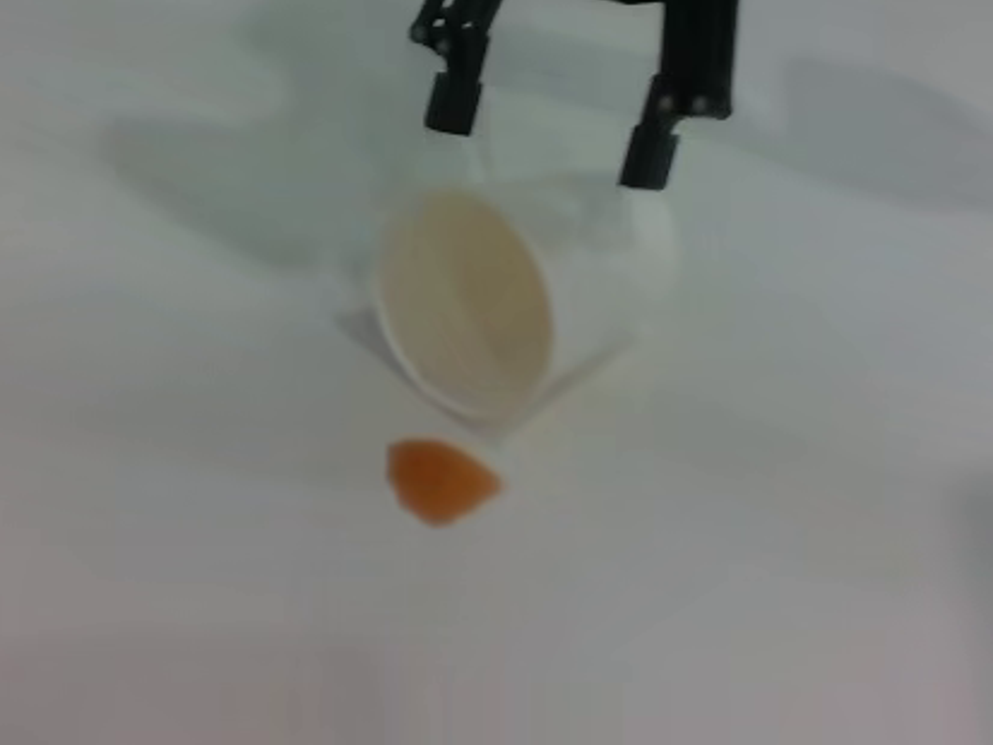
Prompt: What's the distance to the orange-brown stain at 441,479 from the camera position?
Response: The depth is 420 mm.

Prompt: Please check if the orange-brown stain at 441,479's width goes beyond 20 mm.
Response: Yes

